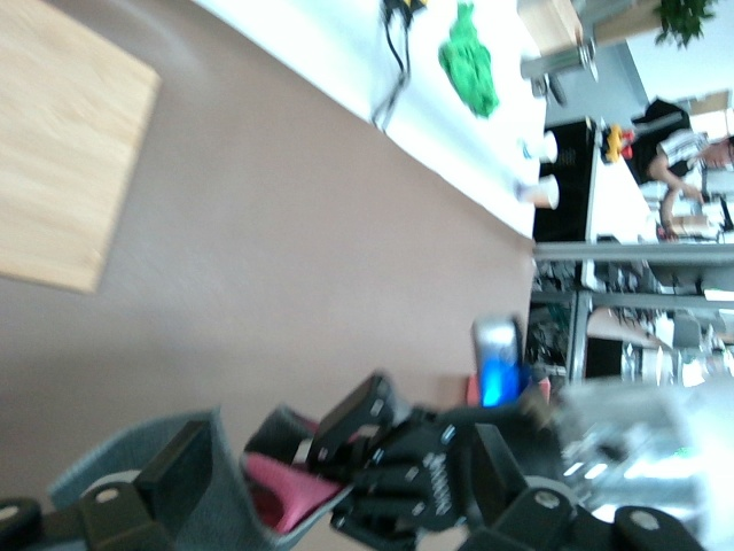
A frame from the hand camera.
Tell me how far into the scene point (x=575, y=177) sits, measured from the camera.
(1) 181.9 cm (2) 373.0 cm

1

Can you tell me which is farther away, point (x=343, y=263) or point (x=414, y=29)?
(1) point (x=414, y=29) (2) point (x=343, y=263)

1

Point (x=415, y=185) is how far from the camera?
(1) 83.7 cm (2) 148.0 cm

1

